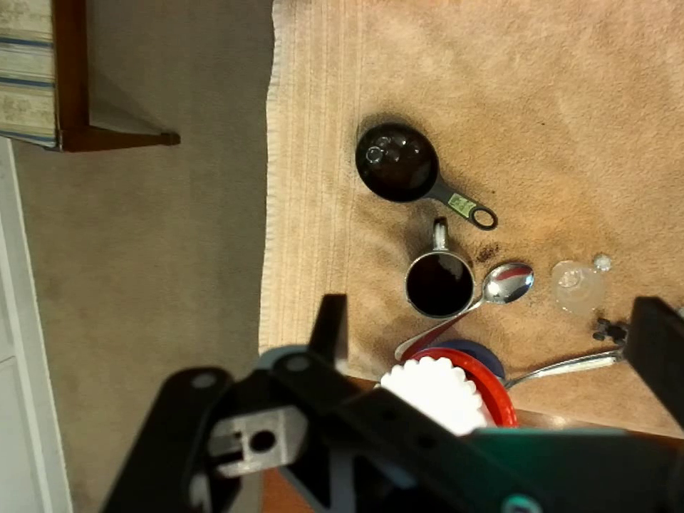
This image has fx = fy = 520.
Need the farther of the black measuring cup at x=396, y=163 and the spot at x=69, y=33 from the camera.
the spot at x=69, y=33
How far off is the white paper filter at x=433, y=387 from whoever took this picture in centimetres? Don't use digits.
fifty-four centimetres
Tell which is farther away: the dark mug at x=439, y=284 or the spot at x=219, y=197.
the spot at x=219, y=197
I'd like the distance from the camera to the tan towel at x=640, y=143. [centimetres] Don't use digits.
fifty-three centimetres
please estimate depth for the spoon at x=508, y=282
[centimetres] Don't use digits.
fifty-seven centimetres
